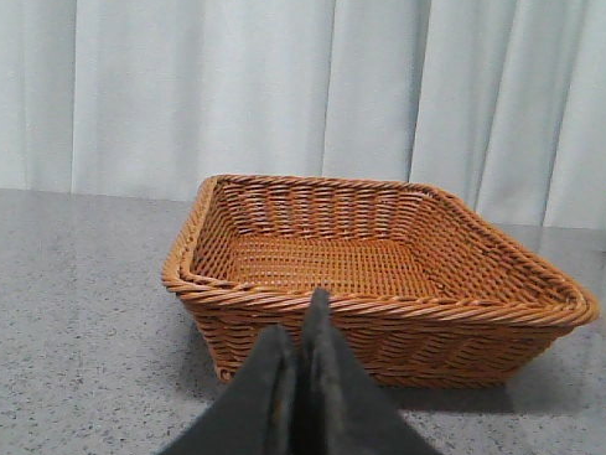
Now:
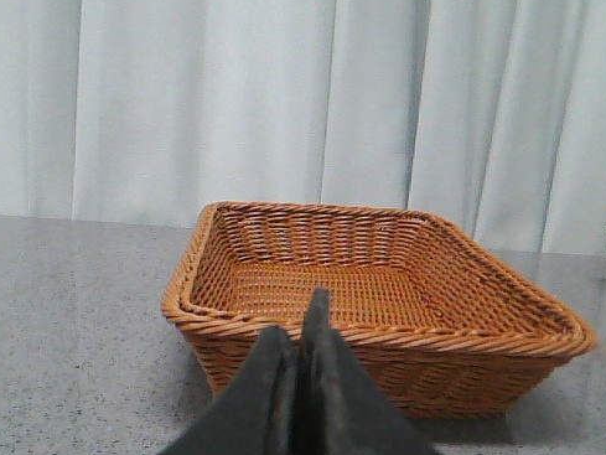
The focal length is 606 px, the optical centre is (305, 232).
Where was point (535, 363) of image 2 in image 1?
[538, 333]
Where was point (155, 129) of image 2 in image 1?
[154, 101]
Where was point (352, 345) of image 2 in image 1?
[353, 316]
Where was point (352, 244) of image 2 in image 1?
[353, 217]
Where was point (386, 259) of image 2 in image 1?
[387, 232]
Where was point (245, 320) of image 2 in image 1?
[246, 289]
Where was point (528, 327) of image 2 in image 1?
[530, 298]
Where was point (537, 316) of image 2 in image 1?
[539, 287]
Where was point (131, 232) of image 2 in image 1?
[131, 205]
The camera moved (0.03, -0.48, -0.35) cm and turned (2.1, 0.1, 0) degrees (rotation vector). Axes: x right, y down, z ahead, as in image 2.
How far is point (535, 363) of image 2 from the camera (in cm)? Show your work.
Match in image 1: (538, 333)
Lens distortion: small
Corrected for the turn = (538, 333) rotated by (-2.1, -0.1, 0) degrees = (538, 356)
Shift in y = 356 - 363 = -7 px, too small to triangulate
Depth by eye: about 32.5 cm
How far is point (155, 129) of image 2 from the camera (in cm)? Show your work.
Match in image 1: (154, 101)
Lens distortion: small
Corrected for the turn = (154, 101) rotated by (-2.1, -0.1, 0) degrees = (154, 124)
Shift in y = 124 - 129 = -5 px, too small to triangulate
Depth by eye: about 76.5 cm
